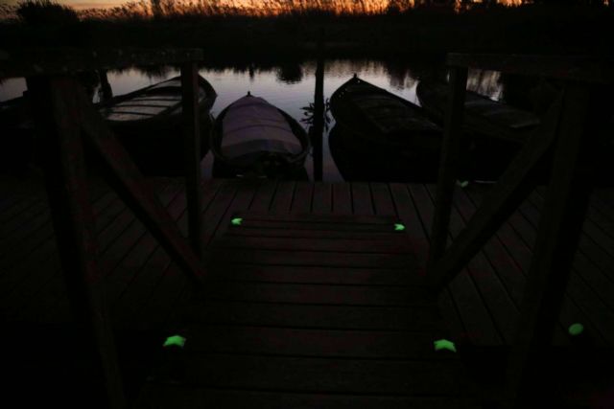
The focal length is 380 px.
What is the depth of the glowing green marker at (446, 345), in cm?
235.9
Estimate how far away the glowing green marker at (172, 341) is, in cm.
235.4
